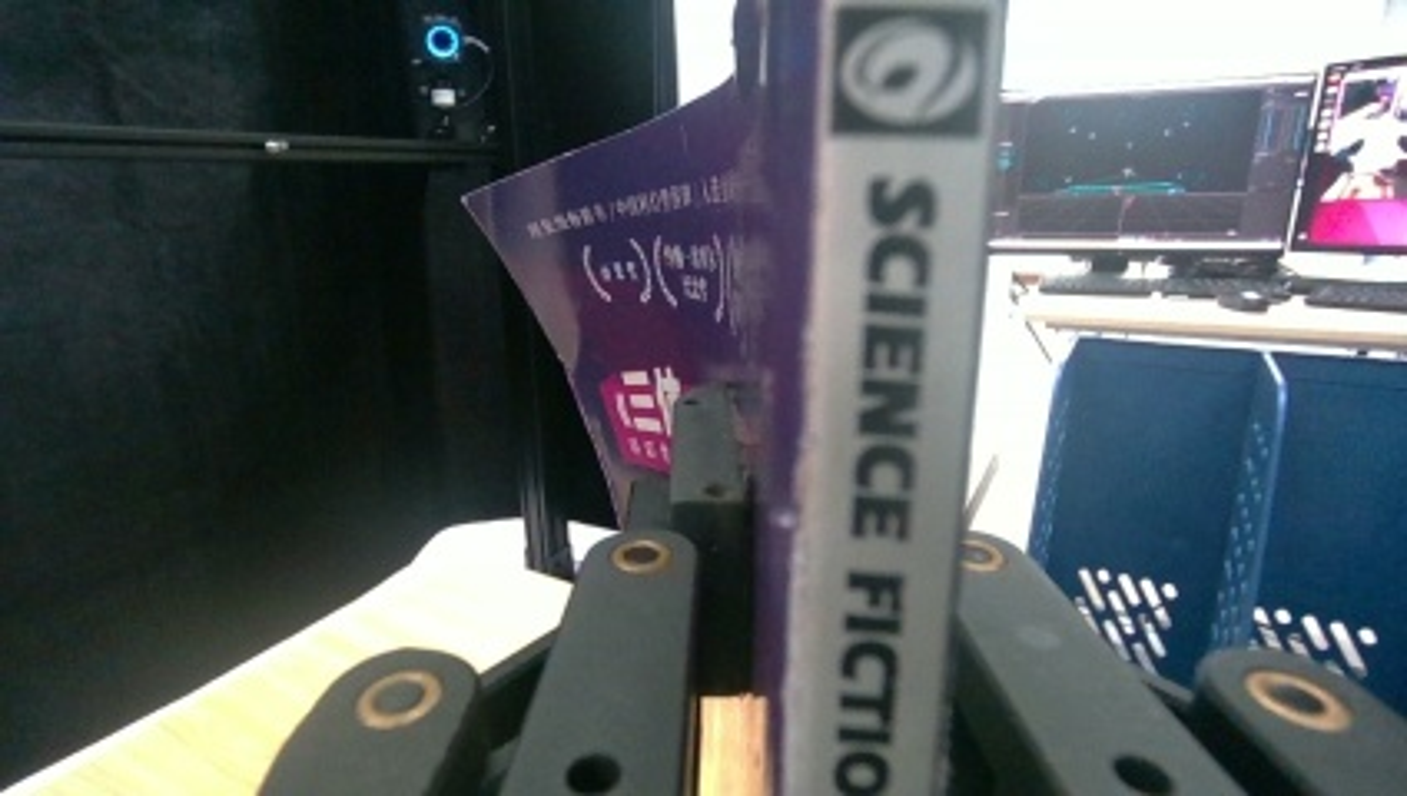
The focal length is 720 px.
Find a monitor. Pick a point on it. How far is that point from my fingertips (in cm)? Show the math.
Where the fingertips would meet: pixel (759, 439), depth: about 11.2 cm
Monitor: pixel (1352, 213), depth: about 140.7 cm
Ahead = object depth - fingertip depth = 140.7 - 11.2 = 129.5 cm
Right of the fingertips: about 126.8 cm
Down from the fingertips: about -36.6 cm
Total distance = sqrt(ahead^2 + right^2 + down^2) = sqrt(129.5^2 + 126.8^2 + (-36.6)^2) = 184.9 cm
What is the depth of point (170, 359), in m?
1.113
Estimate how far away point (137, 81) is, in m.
1.029
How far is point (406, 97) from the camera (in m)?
1.410
